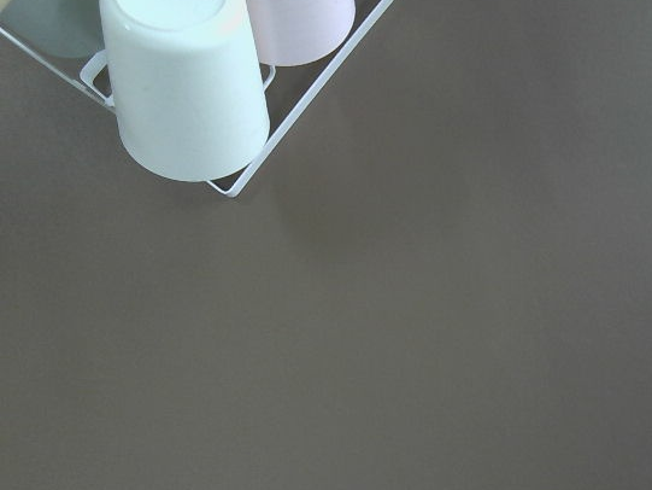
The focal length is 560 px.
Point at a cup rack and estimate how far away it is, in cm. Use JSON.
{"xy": [293, 87], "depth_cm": 38.3}
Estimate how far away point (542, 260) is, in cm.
37.3
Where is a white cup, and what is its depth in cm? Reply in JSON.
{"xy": [191, 111], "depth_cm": 24.4}
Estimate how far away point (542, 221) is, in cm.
37.5
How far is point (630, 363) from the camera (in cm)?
36.8
